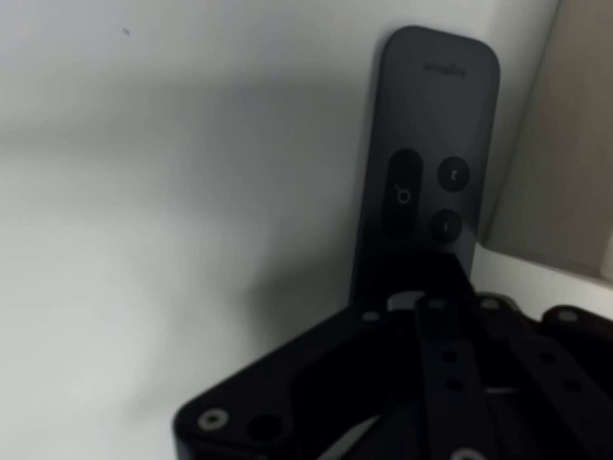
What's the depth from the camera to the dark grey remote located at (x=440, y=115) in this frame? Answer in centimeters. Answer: The dark grey remote located at (x=440, y=115) lies at roughly 16.7 cm from the camera.
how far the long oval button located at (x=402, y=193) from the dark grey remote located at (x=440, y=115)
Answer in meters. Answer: Going straight from the long oval button located at (x=402, y=193) to the dark grey remote located at (x=440, y=115) covers 0.032 m.
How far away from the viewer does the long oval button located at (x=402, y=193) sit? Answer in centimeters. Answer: Along the camera's viewing axis, the long oval button located at (x=402, y=193) is 16.7 cm out.
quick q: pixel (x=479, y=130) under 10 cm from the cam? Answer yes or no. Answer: no
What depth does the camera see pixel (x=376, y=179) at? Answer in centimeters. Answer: Pixel (x=376, y=179) sits 16.6 cm from the camera.
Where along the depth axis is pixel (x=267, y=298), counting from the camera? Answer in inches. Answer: Looking through the camera, pixel (x=267, y=298) is about 6.8 in away.
